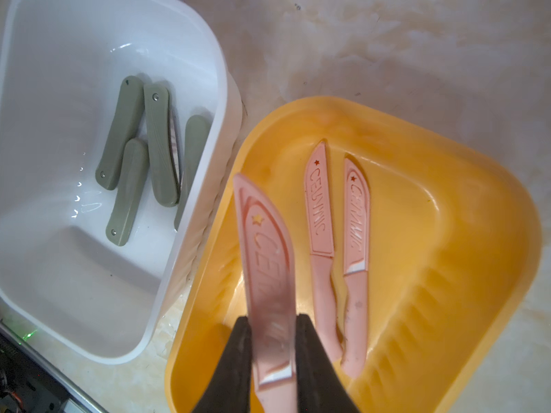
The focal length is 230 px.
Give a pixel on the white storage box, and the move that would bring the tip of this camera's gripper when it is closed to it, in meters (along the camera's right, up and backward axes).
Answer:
[45, 107], offset (-0.189, 0.126, -0.090)

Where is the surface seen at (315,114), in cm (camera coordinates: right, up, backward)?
(2.4, 5.1, -13.9)

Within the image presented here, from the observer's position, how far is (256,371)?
0.301ft

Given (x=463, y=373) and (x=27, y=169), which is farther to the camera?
(x=27, y=169)

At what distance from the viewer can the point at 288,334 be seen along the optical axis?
9.2 centimetres

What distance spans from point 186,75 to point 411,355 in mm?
270

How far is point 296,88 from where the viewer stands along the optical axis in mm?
188

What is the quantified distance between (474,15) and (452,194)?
0.382ft

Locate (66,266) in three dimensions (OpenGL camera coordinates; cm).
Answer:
(-20.9, -5.5, -22.5)

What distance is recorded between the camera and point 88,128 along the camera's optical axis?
22.0 centimetres

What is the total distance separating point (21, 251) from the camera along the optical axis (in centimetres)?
20.2

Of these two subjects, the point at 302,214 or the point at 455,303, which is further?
the point at 302,214

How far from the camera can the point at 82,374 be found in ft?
0.91

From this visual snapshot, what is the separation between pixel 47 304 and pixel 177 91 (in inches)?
8.10

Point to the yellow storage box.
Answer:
(474, 221)

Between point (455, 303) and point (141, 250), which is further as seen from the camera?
point (141, 250)

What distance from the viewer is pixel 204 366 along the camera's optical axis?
21.9cm

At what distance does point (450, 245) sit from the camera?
0.17m

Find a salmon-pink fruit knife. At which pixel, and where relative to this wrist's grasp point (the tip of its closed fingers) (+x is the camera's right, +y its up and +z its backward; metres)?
(266, 250), offset (-0.002, 0.034, 0.004)

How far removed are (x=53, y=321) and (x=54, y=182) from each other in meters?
0.12
